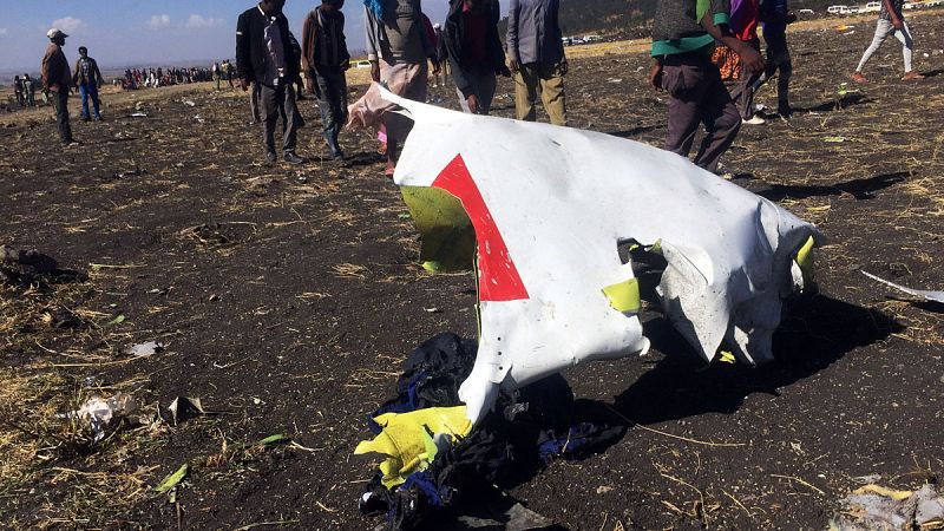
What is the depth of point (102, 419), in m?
2.984
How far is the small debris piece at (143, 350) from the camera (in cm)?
366.0
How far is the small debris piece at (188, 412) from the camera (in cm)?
297.5
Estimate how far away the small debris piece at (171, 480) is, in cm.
255.5
